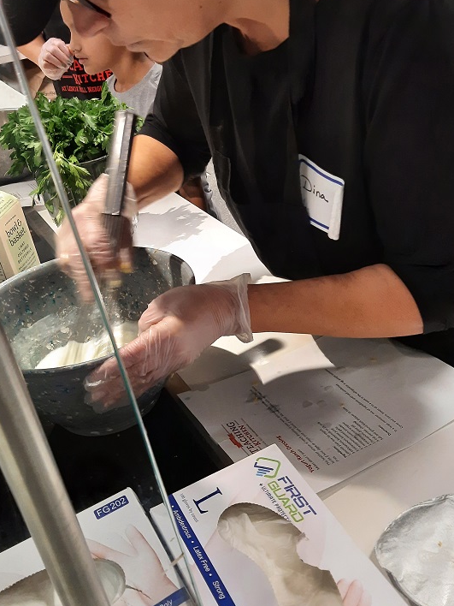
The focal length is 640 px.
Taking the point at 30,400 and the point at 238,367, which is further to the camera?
the point at 238,367

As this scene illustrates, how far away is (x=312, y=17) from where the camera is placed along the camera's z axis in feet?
2.91

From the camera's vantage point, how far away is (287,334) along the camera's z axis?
1095 millimetres

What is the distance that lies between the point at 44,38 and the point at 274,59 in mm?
331

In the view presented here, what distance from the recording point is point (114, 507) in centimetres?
60

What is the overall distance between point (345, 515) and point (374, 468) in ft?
0.27

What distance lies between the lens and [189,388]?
99 centimetres

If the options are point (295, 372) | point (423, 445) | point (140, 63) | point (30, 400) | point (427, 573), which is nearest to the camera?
point (30, 400)

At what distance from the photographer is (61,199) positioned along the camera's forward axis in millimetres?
383

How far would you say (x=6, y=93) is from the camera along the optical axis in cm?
82

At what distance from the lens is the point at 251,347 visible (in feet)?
3.53

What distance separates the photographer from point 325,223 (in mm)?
993

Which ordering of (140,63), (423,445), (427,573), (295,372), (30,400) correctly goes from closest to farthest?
(30,400) < (427,573) < (423,445) < (295,372) < (140,63)

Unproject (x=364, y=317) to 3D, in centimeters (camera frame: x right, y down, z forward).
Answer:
(20, 2, 93)

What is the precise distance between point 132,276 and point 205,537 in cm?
48

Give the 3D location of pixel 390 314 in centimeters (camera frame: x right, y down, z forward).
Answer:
(23, 2, 92)

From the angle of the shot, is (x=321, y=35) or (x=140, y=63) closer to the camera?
(x=321, y=35)

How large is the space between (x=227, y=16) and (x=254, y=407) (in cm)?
57

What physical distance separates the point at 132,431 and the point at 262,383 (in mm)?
435

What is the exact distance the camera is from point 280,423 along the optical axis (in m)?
0.91

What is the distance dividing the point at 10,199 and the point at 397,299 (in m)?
0.61

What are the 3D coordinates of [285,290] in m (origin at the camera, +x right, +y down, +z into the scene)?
(0.09, -0.02, 0.96)

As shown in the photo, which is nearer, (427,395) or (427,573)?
(427,573)
